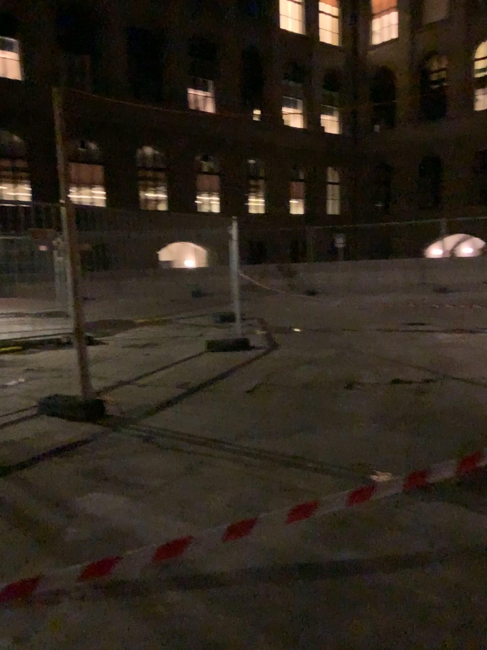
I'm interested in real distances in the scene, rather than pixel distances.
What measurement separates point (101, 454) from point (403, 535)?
2.24 meters

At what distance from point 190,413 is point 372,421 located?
5.28 ft

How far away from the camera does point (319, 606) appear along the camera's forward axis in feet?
7.09

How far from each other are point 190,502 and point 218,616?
41.1 inches

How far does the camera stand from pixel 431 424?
4266 mm

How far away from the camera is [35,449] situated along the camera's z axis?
408cm

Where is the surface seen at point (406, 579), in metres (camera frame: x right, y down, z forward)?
(0.70, 1.12, 2.32)

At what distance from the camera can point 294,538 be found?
2.71m

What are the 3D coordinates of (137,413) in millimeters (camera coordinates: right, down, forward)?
(-957, 870, 4902)

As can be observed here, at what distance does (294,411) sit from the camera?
4.78 metres

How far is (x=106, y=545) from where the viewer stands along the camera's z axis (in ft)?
8.92

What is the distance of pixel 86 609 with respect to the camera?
2.23m

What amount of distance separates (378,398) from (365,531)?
2301mm

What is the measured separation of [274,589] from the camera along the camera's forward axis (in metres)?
2.29

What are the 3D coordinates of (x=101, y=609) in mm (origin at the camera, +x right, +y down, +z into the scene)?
(-582, 1202, 2229)

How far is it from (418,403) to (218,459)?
6.45 ft

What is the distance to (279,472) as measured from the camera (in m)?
3.55
